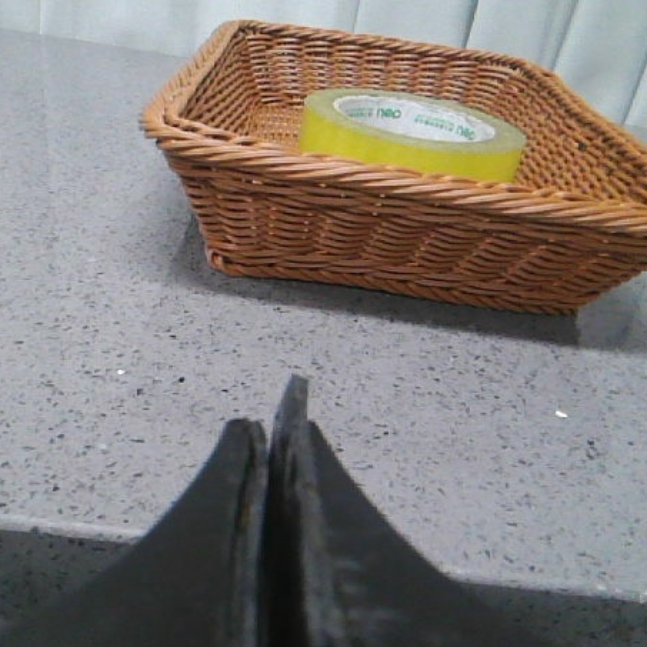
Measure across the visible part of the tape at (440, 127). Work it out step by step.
Actual size ~ 10.4 cm
Opposite edges: (302, 114), (522, 150)
Size in pixels = sqrt((522 - 302)**2 + (150 - 114)**2) = 223 px
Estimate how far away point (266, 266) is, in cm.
30.9
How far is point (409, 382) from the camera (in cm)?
26.1
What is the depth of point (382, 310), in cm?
30.6
